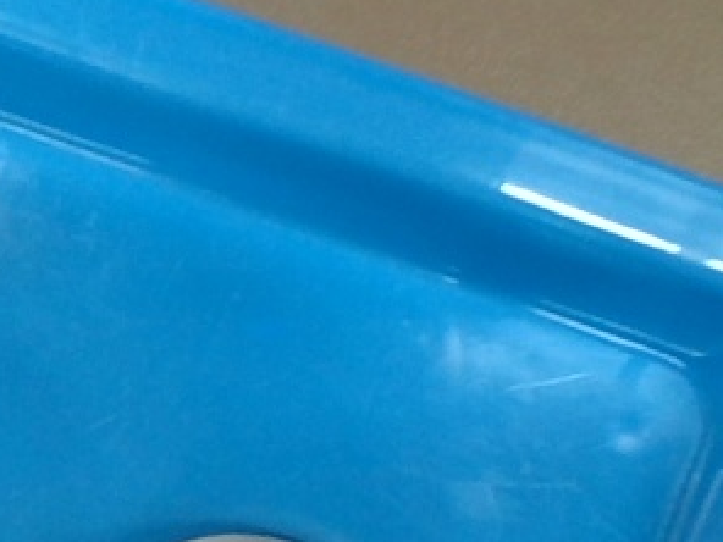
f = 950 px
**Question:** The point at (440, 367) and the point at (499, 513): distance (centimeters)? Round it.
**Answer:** 3 cm

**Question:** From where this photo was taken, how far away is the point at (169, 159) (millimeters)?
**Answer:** 158 mm

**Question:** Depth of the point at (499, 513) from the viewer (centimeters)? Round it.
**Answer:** 16 cm

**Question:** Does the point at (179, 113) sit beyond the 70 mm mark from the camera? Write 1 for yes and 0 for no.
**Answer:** 1

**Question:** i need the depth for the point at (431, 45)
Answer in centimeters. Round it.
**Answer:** 17 cm

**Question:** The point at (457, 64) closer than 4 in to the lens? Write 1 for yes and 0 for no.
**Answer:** 0

